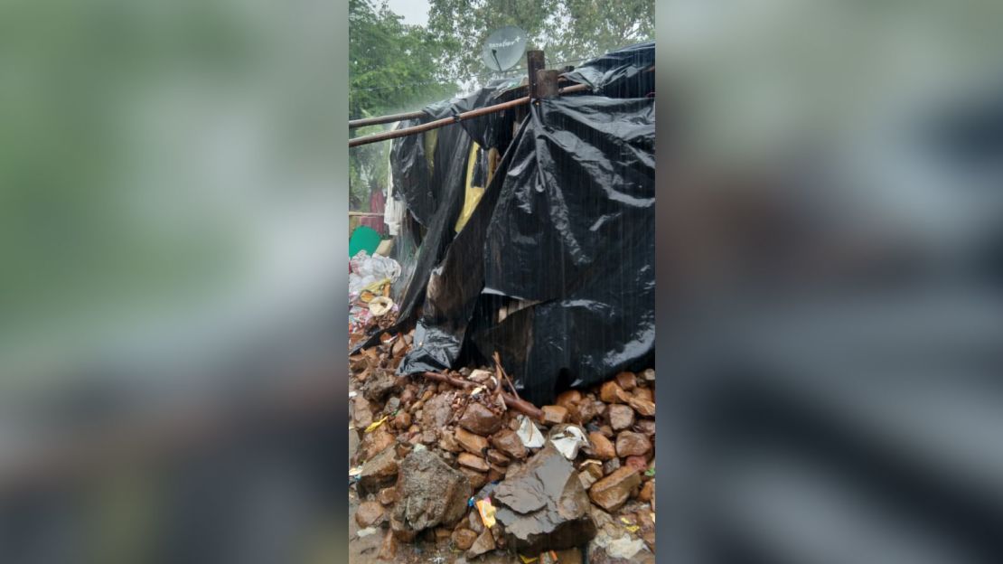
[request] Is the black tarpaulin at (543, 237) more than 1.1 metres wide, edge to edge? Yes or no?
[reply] Yes
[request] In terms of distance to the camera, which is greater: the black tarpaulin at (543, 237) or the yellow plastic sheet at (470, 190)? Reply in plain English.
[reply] The yellow plastic sheet is more distant.
